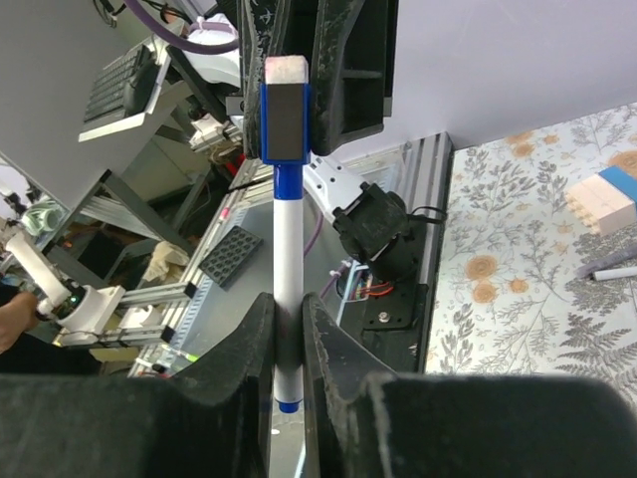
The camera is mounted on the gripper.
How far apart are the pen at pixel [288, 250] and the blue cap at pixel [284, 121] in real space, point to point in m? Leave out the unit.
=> 0.038
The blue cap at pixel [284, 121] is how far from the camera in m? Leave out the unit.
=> 0.116
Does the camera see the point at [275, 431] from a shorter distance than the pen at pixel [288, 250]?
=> yes
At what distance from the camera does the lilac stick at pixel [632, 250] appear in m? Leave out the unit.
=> 0.468
